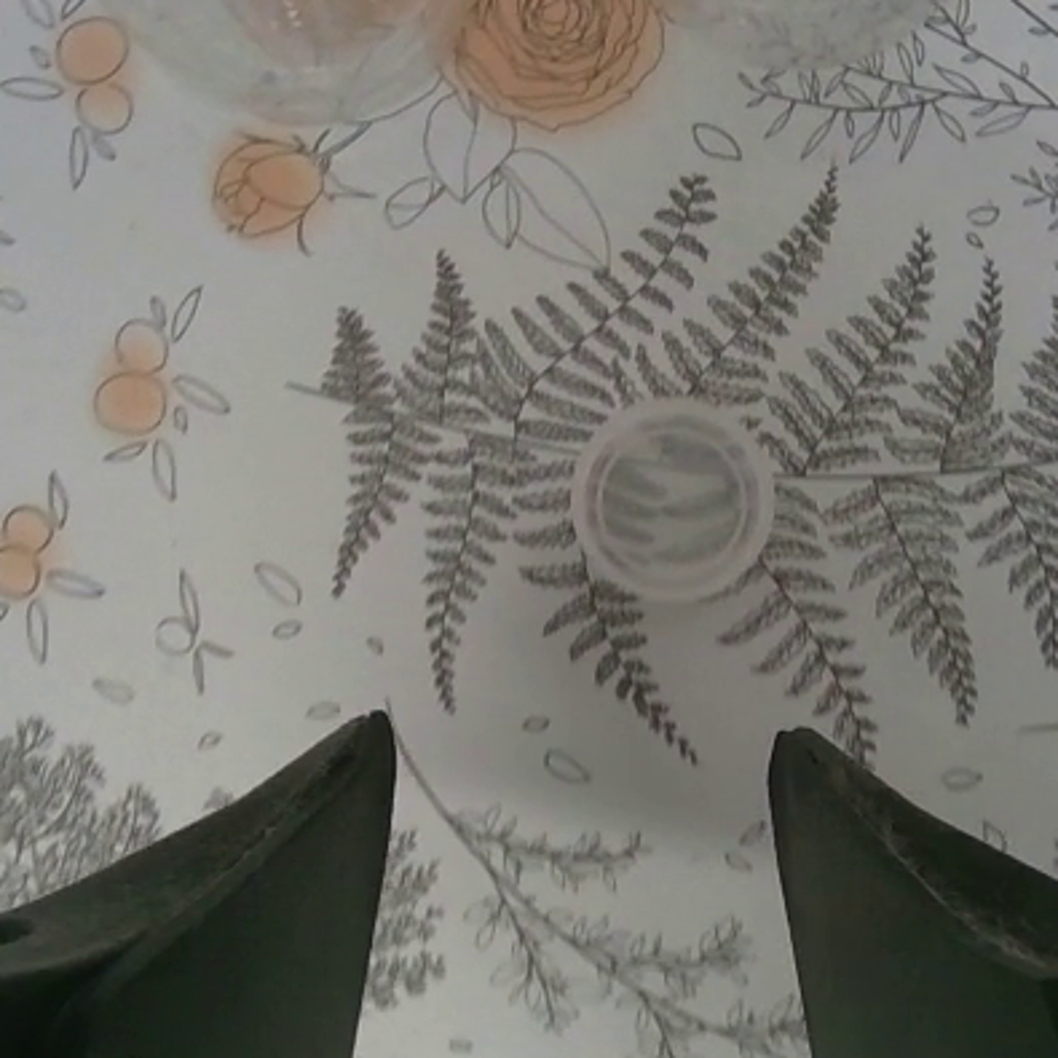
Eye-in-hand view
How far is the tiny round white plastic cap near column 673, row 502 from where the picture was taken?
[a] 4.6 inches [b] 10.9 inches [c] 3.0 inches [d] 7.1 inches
d
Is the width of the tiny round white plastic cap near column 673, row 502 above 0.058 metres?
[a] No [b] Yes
a
